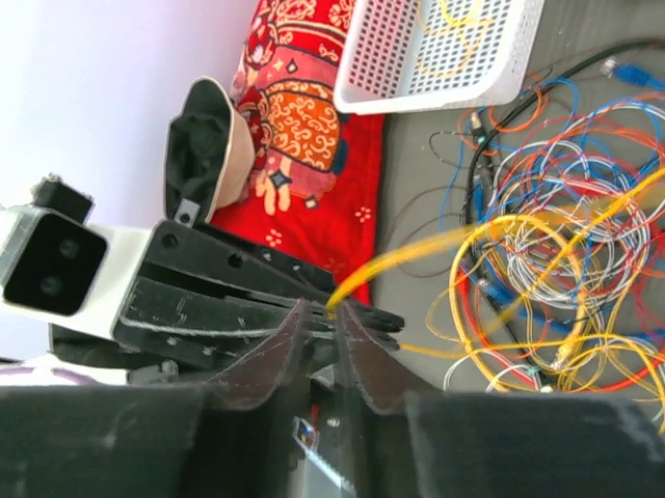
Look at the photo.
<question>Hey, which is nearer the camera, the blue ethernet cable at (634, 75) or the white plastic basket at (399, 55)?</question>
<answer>the blue ethernet cable</answer>
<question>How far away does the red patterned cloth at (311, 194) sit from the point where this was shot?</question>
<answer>roughly 584 mm</answer>
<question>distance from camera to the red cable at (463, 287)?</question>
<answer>roughly 488 mm</answer>
